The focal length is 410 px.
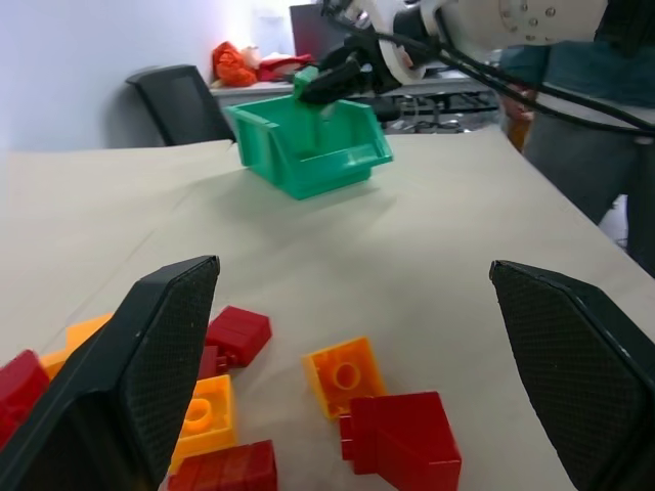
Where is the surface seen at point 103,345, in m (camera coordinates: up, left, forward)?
(-0.015, 0.034, 0.062)

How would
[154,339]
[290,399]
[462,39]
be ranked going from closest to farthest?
[154,339] → [290,399] → [462,39]

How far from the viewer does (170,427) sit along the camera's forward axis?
71 mm

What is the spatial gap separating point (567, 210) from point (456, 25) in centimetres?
22.1

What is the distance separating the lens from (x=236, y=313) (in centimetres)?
26.0

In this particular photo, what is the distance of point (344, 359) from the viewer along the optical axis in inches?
8.31

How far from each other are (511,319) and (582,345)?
0.026m

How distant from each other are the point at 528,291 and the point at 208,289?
2.80 inches

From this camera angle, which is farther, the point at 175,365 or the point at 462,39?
the point at 462,39

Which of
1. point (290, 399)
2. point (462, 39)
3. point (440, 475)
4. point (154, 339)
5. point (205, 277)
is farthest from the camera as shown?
point (462, 39)

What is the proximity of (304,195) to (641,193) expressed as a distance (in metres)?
0.772

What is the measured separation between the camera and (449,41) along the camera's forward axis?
0.325 meters

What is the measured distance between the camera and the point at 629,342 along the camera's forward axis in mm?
63

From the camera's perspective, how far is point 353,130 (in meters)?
0.518

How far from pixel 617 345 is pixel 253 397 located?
0.193 metres

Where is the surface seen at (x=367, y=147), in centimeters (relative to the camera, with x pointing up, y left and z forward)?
(11.6, -4.7, 47.1)

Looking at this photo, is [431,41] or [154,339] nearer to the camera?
[154,339]

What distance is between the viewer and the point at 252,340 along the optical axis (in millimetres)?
240

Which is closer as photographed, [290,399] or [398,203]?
[290,399]

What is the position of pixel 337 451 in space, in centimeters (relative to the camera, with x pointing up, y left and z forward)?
(-9.7, -0.5, 18.9)

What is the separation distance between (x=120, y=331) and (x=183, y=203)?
44.6cm

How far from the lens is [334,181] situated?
0.466 m

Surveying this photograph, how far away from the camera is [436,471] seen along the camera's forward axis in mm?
151
